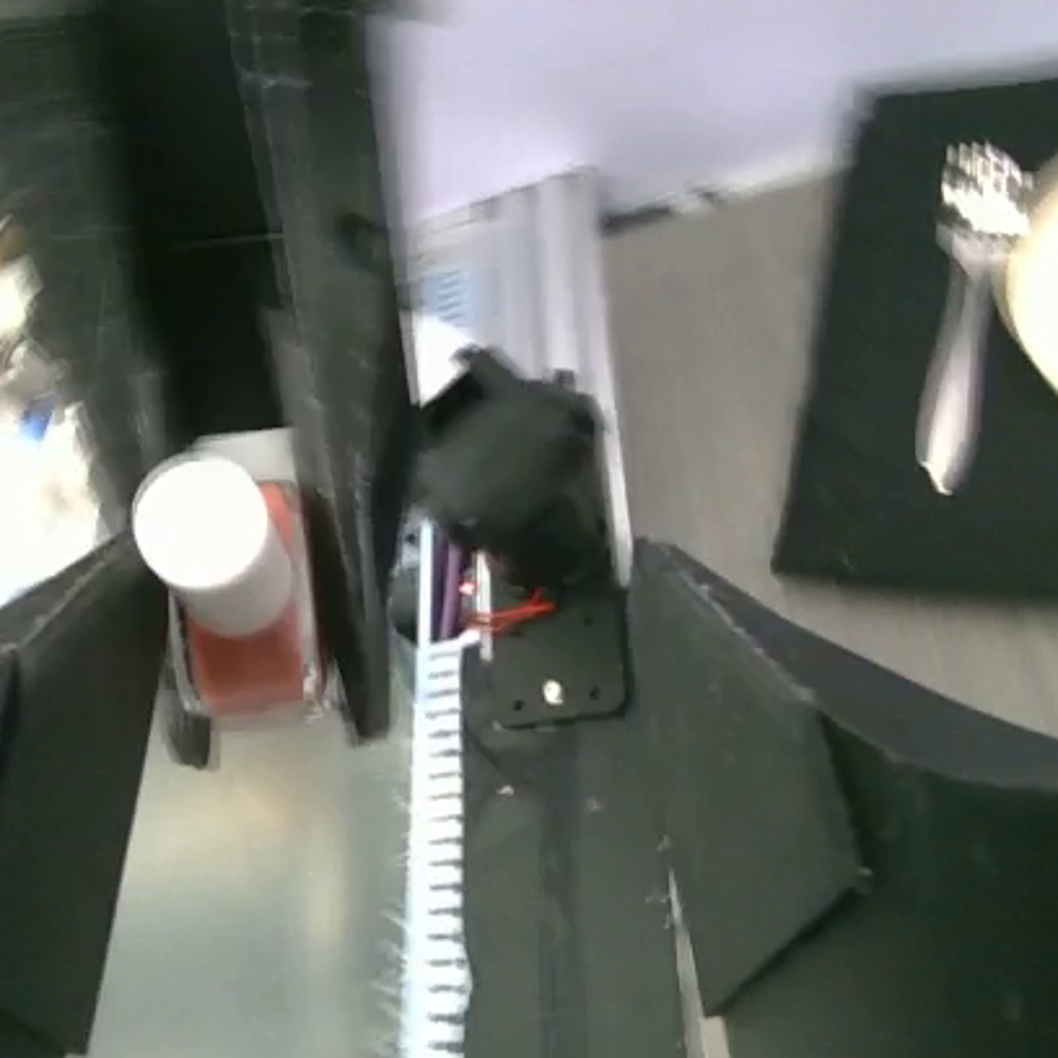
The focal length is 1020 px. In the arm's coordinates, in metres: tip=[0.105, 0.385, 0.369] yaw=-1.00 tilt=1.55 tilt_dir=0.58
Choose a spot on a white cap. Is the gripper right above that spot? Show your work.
White cap: pixel (206, 538)
Spot straight below the gripper: (805, 983)
Gap right in the image ≈ -0.010 m
Gap up in the image ≈ -0.012 m (measured in the arm's xy plane; from this camera angle, the point appears above the landing spot)
Image right, in the arm's axes = (cos(yaw), sin(yaw)) = (cos(-1.00), sin(-1.00)) = (0.540, -0.841)
Image up, in the arm's axes = (-sin(yaw), cos(yaw)) = (0.841, 0.540)
Move = gap right * image right + gap up * image up = -0.010 * (0.540, -0.841) + (-0.012) * (0.841, 0.540) = (-0.015, 0.002) m
Goal = tip + move = (0.105, 0.385) + (-0.015, 0.002) = (0.090, 0.387) m
Distance to move = sqrt((-0.015)^2 + 0.002^2) = 0.015 m
Lined up (within 0.02 m)? 0.015 < 0.02, so yes
